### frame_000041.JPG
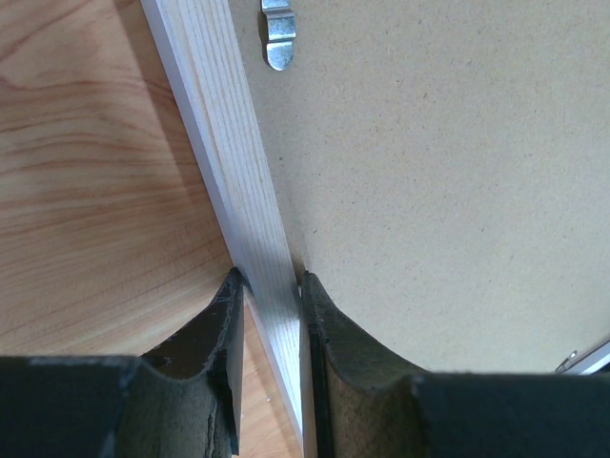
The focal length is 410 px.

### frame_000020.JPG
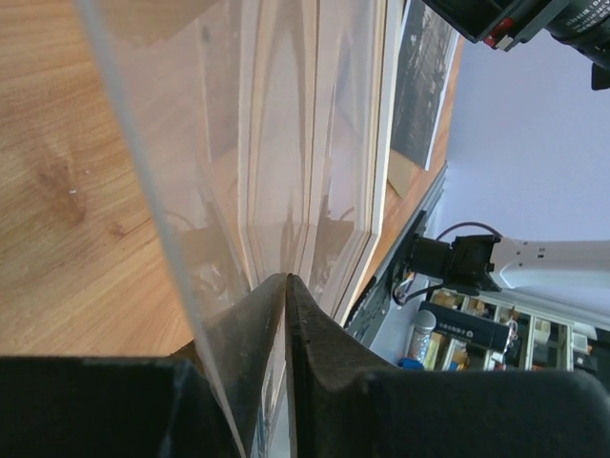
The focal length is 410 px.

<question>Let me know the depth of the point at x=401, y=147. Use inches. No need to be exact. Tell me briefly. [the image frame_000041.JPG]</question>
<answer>The depth is 6 inches.</answer>
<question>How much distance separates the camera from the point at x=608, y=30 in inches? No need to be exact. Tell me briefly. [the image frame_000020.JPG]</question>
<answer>Looks like 11 inches.</answer>
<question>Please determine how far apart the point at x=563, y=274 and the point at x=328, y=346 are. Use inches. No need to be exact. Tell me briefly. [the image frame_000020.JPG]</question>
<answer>Approximately 23 inches.</answer>
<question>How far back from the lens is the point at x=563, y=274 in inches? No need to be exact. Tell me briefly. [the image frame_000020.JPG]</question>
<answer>I'd say 22 inches.</answer>
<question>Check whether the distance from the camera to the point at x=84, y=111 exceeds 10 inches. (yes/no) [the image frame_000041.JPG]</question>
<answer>no</answer>
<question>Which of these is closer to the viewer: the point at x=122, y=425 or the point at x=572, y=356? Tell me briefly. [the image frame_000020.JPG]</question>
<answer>The point at x=122, y=425 is nearer.</answer>
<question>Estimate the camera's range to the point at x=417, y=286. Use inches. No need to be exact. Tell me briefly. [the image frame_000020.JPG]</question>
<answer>That's 29 inches.</answer>
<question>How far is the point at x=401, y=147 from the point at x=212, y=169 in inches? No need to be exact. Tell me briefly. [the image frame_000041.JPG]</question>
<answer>The distance is about 3 inches.</answer>
